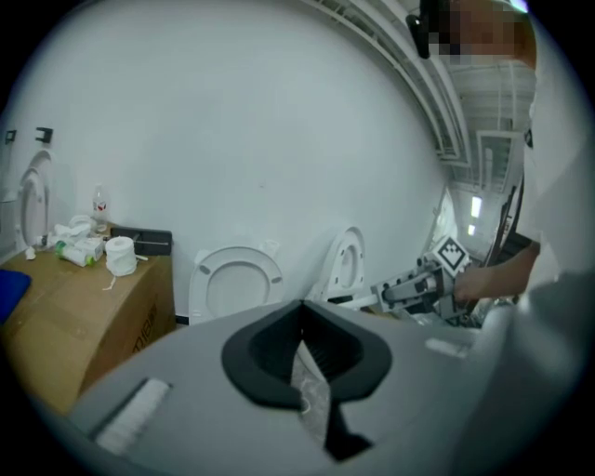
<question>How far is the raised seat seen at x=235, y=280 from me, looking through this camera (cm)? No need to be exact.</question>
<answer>around 50 centimetres</answer>
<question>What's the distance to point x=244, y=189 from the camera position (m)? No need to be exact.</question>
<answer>around 0.69 metres</answer>
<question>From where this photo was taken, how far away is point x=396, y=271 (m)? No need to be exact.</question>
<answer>around 1.75 metres</answer>
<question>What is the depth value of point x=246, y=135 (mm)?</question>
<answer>around 611 millimetres</answer>
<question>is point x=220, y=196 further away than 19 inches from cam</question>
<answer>yes</answer>
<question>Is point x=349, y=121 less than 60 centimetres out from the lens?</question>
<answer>no</answer>
